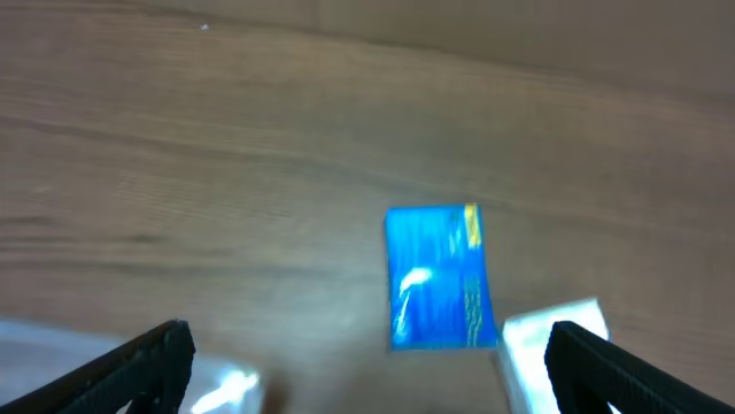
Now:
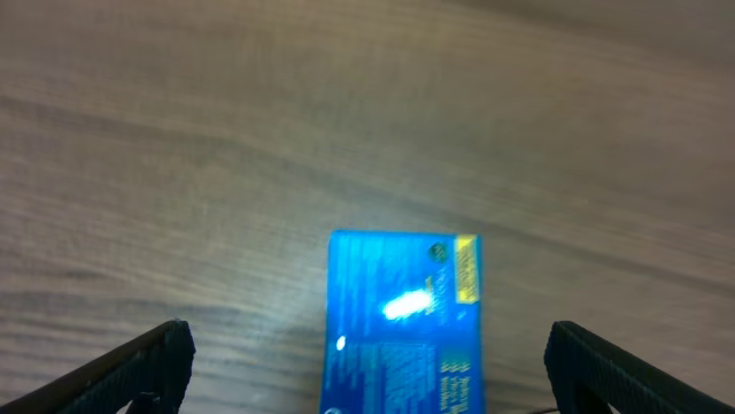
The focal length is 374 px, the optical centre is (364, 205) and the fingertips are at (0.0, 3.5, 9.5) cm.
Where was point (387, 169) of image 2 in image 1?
[415, 170]
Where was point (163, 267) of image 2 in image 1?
[275, 242]
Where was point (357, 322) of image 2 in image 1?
[409, 263]
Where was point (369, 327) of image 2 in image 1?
[416, 265]
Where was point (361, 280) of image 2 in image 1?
[409, 237]
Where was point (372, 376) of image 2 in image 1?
[422, 294]
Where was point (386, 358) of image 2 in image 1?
[429, 282]
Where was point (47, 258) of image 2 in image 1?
[201, 242]
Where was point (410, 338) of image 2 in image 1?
[443, 269]
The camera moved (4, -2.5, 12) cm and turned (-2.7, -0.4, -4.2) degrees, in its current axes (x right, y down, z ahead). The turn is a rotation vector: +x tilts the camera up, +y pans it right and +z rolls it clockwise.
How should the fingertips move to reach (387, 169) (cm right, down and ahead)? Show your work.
Match in image 1: (415, 170)
Lens distortion: small
Without the rotation = (415, 170) rotated by (2.7, 0.4, 4.2) degrees = (421, 156)
Shift in x = 421 - 387 = 34 px
Pixels from centre = 421 - 364 = 57 px
Depth = (focal length * move right - pixels from centre * move ahead) / shift = (374 * 4 - 57 * 12) / 34 = (1496 - 684) / 34 = 812 / 34 = 23.9 cm
Right of the camera = (x - centre x) * depth / focal length = (387 - 364) * 23.9 / 374 = 1.5 cm
Down from the camera = (y - centre y) * depth / focal length = (169 - 205) * 23.9 / 374 = -2.3 cm
Offset = (right, down, depth) - fingertips = (1.5, -2.3, 23.9) - (0.0, 3.5, 9.5) = (1.5, -5.8, 14.4) cm
Between the fingers? no
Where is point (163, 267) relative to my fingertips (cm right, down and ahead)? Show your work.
Match in image 1: (275, 242)
Lens distortion: small
Without the rotation = (275, 242) rotated by (2.7, 0.4, 4.2) degrees = (276, 218)
Shift in x = 276 - 163 = 113 px
Pixels from centre = 276 - 364 = -88 px
Depth = (focal length * move right - pixels from centre * move ahead) / shift = (374 * 4 - (-88) * 12) / 113 = (1496 - (-1056)) / 113 = 2552 / 113 = 22.6 cm
Right of the camera = (x - centre x) * depth / focal length = (163 - 364) * 22.6 / 374 = -12.1 cm
Down from the camera = (y - centre y) * depth / focal length = (267 - 205) * 22.6 / 374 = 3.7 cm
Offset = (right, down, depth) - fingertips = (-12.1, 3.7, 22.6) - (0.0, 3.5, 9.5) = (-12.1, 0.2, 13.1) cm
Between the fingers? no
